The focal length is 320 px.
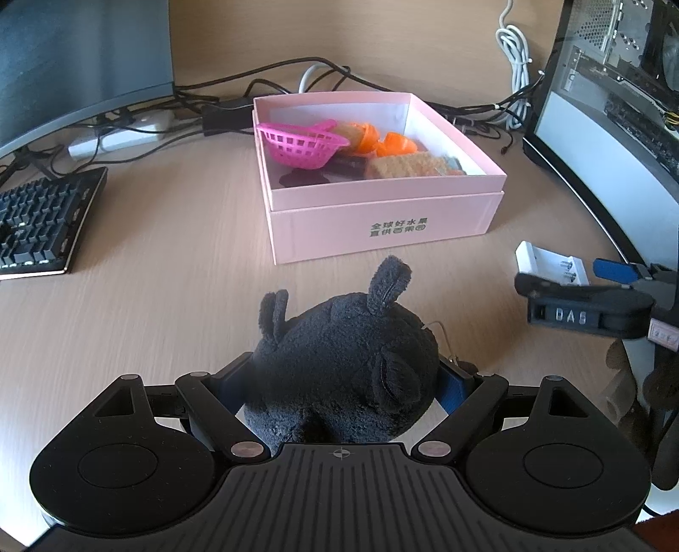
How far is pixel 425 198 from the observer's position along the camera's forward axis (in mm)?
230

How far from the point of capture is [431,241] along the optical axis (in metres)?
0.273

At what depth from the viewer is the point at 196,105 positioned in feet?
1.282

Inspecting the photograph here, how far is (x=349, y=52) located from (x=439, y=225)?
31.4cm

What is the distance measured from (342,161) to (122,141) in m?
0.343

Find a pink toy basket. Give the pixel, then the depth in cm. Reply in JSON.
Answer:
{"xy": [303, 145], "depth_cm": 23.3}

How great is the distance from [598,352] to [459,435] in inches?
9.76

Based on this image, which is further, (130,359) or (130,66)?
(130,66)

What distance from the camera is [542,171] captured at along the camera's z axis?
0.393m

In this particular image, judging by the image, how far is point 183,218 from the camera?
0.276m

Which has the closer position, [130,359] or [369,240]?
[130,359]

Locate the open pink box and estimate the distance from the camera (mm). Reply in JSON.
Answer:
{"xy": [382, 199], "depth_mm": 223}

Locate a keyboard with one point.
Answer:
(38, 221)

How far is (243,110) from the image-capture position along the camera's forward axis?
370 mm

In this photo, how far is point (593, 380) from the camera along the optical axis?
19.1 cm

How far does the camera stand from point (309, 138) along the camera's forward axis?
8.82 inches

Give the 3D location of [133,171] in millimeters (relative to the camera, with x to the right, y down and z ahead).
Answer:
(-267, -141, 329)

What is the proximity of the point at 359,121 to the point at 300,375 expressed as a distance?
34.1 cm

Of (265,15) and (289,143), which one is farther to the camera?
(265,15)

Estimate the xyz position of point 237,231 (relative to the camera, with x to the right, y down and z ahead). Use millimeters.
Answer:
(-91, -43, 268)

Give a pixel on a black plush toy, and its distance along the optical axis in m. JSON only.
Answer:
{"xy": [339, 361], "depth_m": 0.104}
